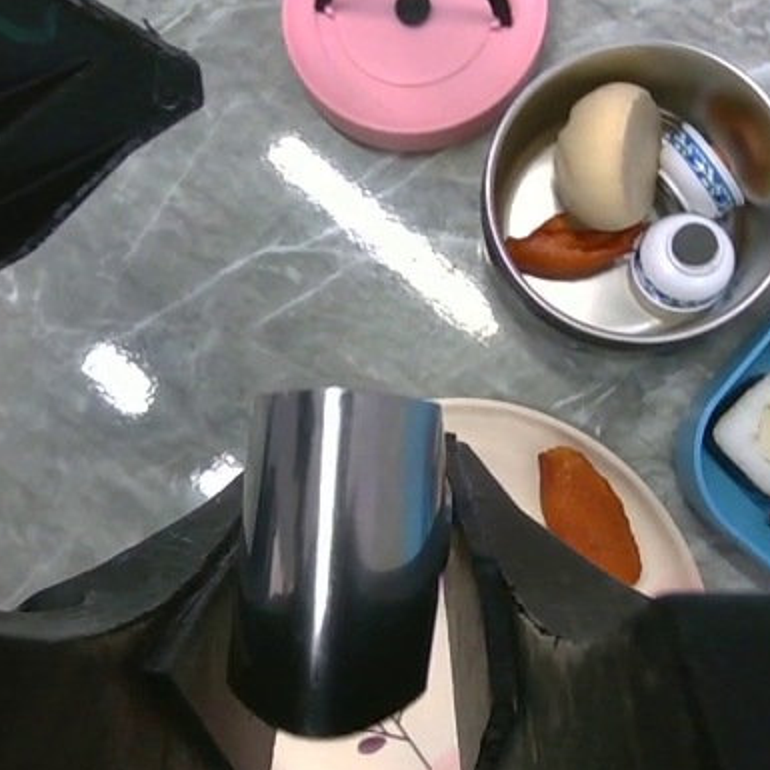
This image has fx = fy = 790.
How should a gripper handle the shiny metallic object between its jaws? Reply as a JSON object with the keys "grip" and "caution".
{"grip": "hold it evenly from both sides with moderate force", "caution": "its smooth surface may slip, so move slowly"}

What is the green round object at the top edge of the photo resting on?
It's pink, not green, and rests on a grey marbled surface.

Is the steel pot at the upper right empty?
No, there are several items inside it.

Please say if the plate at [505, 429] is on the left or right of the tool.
Looks like right.

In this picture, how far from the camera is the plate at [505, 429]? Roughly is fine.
Roughly 35 centimetres from the viewpoint.

